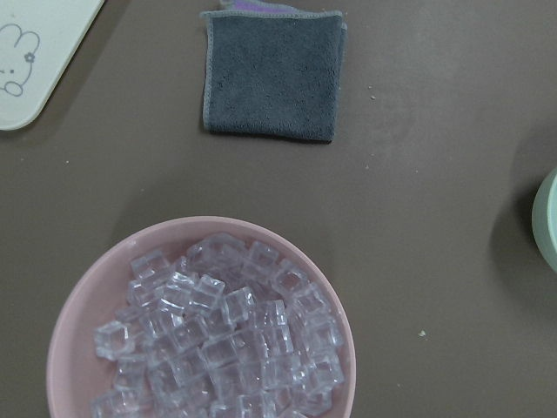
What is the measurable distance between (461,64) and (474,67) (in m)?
0.013

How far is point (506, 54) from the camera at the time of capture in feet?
1.283

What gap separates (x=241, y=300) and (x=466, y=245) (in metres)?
0.213

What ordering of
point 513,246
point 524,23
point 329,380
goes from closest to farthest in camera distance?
point 329,380 → point 513,246 → point 524,23

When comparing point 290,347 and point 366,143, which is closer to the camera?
point 290,347

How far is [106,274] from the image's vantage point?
0.916 feet

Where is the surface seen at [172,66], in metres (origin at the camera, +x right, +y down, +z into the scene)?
(-0.102, -0.135, 0.385)

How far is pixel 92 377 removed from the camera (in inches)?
11.50

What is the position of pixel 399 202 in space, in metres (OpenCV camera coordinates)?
(0.112, -0.005, 0.374)

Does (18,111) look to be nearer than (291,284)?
No

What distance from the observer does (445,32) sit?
39.3 centimetres

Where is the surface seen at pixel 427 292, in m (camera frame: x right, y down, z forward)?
(0.134, 0.076, 0.364)

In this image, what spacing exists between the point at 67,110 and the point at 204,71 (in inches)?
5.25

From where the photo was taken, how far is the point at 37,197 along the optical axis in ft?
1.213

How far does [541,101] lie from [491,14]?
0.099 m

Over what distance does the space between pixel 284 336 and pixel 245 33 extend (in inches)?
10.81

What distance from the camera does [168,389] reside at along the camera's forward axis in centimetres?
30.6

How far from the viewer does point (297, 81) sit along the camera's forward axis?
37.4 cm

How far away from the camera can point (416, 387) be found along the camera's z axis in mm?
354

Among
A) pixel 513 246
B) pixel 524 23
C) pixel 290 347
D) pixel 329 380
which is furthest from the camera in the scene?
pixel 524 23

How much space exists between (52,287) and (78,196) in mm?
85

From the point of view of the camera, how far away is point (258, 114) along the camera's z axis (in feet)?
1.207
